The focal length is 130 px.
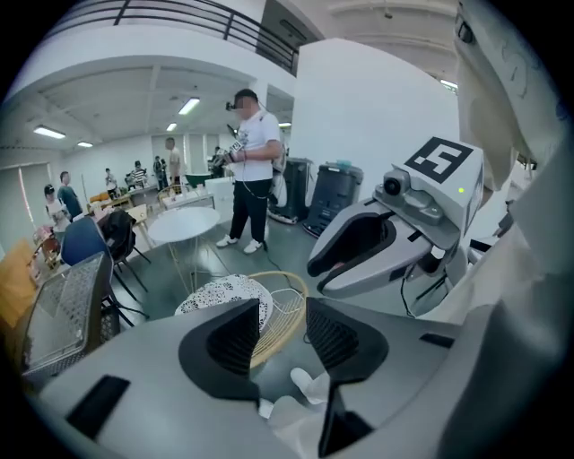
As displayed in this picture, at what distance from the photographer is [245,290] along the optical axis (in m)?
0.64

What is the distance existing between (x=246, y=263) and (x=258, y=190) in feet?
2.50

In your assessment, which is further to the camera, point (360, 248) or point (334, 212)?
point (334, 212)

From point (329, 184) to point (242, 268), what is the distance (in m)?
1.34

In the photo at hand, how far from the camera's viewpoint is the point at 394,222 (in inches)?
4.63

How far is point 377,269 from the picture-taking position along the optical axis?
0.10 m

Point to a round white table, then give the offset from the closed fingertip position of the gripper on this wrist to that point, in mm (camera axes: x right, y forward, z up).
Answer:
(183, 224), offset (-678, 643, 87)

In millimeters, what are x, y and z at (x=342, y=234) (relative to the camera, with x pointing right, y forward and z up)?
(61, 144, -5)

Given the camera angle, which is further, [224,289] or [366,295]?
[366,295]

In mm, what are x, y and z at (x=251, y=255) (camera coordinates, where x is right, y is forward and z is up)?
(-403, 1507, -291)

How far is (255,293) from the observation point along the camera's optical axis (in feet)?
2.08

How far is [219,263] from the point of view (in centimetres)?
134.3

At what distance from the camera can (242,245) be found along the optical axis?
164.2cm

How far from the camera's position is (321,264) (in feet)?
0.44

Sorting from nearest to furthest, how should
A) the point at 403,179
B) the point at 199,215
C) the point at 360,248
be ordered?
1. the point at 403,179
2. the point at 360,248
3. the point at 199,215

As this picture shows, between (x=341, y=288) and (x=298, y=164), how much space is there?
1944mm

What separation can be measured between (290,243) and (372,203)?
161.0cm

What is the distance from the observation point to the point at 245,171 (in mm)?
1129
